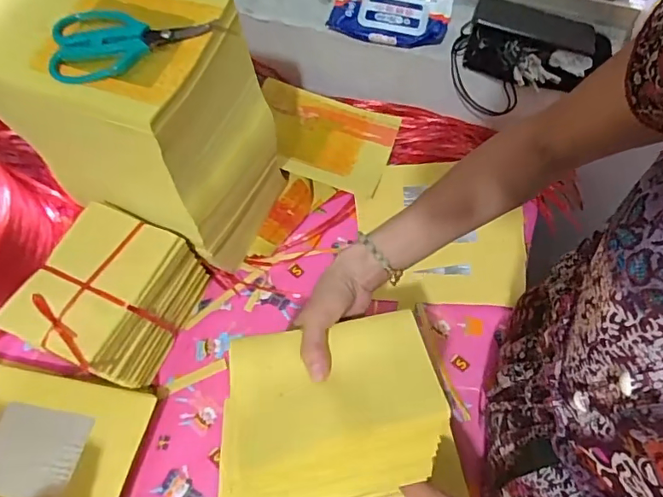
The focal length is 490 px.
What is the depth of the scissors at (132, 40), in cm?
47.2
